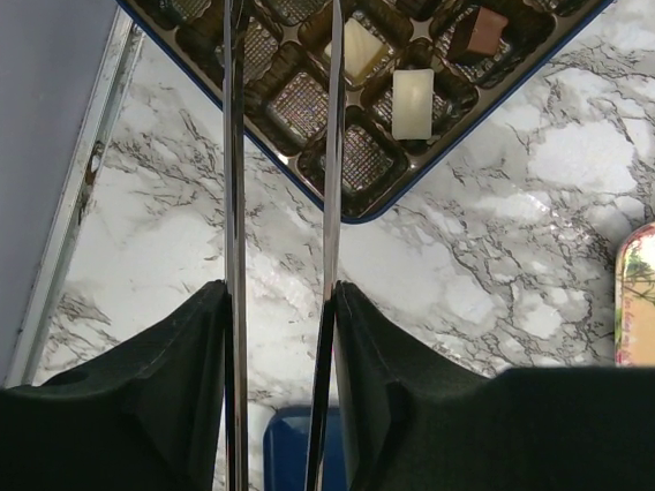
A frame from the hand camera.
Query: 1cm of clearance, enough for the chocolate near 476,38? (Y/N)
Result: N.
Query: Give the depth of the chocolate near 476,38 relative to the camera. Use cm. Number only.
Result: 21.2
